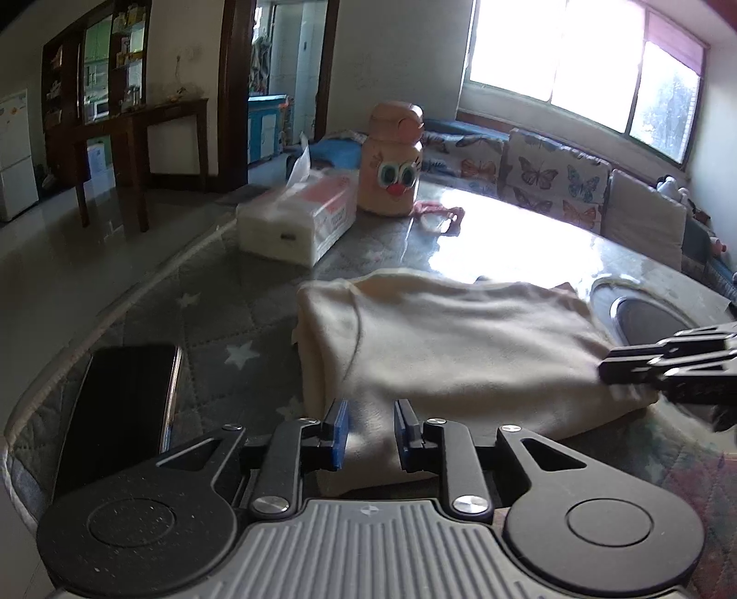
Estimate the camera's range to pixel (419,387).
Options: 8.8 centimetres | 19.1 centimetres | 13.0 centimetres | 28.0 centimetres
19.1 centimetres
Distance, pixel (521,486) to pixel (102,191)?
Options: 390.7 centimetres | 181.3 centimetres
390.7 centimetres
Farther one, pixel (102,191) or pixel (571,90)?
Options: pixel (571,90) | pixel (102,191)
pixel (102,191)
